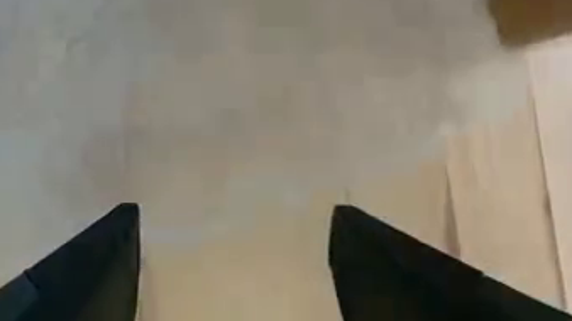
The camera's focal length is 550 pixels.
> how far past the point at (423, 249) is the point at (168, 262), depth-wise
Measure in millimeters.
130
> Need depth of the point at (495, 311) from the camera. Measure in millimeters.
70
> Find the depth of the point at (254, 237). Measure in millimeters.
227
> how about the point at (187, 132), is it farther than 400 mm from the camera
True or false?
False.
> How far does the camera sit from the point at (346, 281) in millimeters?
101
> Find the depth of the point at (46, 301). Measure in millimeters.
63
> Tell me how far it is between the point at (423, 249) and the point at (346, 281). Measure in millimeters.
19
